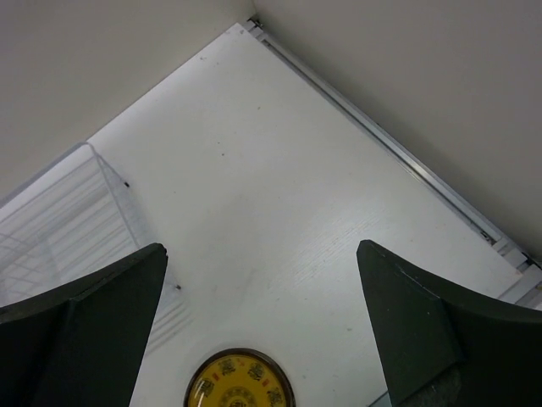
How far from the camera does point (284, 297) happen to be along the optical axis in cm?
49.3

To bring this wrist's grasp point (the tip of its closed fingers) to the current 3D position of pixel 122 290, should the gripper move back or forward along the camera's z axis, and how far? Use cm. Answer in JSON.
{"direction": "back", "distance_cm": 4.2}

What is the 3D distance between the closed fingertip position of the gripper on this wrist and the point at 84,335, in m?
0.078

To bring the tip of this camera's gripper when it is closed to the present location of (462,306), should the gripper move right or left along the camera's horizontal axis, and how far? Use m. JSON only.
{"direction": "right", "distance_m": 0.048}

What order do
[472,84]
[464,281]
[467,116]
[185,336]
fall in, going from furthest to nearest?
[185,336] → [464,281] → [467,116] → [472,84]

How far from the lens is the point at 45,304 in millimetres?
81

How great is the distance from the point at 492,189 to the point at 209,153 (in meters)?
0.454

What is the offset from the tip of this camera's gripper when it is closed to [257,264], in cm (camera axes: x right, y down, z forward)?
(-1.8, 7.2, 37.1)

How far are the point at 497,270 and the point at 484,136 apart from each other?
17.8cm

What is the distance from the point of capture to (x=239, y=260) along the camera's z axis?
529mm

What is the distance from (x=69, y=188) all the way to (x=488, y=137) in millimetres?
718

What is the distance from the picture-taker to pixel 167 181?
613 millimetres

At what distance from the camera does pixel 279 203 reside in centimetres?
54.6

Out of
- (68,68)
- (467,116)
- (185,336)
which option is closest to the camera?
(467,116)

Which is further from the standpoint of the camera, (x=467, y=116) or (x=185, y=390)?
(x=185, y=390)

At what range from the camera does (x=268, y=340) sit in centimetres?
47.7

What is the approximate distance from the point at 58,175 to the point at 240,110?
0.402m

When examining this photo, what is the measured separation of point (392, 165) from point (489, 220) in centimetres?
16.7

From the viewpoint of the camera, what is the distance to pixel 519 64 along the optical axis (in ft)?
1.013

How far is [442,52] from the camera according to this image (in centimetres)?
37.5

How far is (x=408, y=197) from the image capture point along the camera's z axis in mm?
507

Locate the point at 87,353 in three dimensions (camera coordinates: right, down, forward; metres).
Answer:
(-0.049, 0.039, 0.087)

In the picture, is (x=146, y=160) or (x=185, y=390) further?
(x=146, y=160)

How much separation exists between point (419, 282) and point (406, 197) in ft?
1.466

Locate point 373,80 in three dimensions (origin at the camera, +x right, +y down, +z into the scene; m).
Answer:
(0.160, -0.197, 0.527)

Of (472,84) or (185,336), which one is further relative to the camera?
(185,336)

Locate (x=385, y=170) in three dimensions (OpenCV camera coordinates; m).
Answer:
(0.179, -0.055, 0.528)
